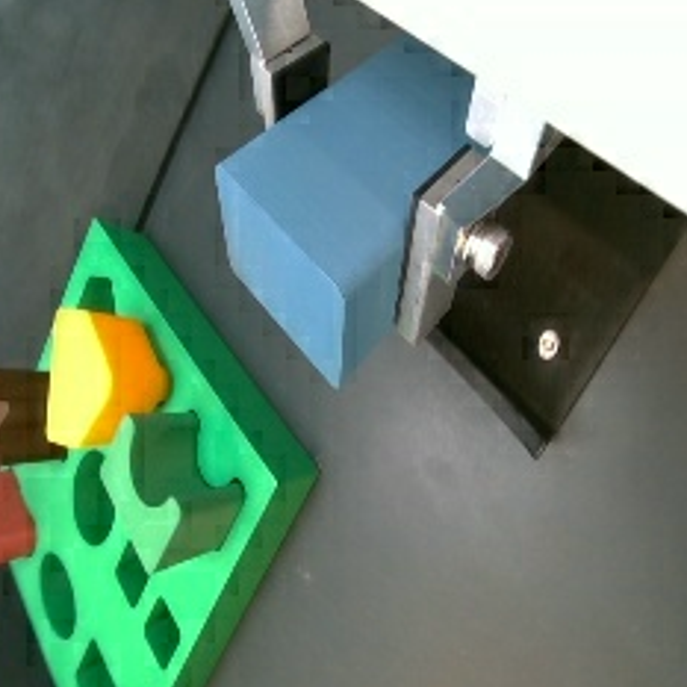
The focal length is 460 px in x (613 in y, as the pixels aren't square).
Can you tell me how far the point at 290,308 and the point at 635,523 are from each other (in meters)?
0.195

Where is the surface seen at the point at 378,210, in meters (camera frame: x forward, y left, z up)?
(0.125, -0.009, 0.027)

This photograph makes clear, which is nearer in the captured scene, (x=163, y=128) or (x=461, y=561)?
(x=461, y=561)

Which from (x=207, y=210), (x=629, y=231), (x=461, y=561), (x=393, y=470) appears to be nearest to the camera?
(x=629, y=231)

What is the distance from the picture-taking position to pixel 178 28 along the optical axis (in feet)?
1.159

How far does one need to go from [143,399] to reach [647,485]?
0.279m

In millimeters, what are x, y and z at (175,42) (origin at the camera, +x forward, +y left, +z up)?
(356, 133, 178)

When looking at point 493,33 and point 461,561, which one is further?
point 461,561

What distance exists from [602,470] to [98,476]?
35.4 centimetres

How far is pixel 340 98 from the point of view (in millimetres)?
147

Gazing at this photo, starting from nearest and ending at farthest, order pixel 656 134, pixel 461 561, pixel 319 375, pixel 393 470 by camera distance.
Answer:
pixel 656 134
pixel 461 561
pixel 393 470
pixel 319 375

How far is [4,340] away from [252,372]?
0.811 ft

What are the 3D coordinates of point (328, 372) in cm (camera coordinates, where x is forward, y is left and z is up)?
(13.5, 0.4, -0.6)

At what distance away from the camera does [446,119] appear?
5.70 inches

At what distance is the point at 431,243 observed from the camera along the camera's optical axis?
0.114 metres

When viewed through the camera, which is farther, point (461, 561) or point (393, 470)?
point (393, 470)

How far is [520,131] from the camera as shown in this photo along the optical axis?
0.322 ft

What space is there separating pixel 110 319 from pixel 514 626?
271 millimetres

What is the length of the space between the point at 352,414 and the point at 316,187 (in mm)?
182

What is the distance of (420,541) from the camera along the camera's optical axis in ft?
0.898

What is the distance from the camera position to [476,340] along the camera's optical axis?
0.259 m

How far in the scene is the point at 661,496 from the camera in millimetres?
223

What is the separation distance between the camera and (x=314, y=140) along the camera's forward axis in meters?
0.138
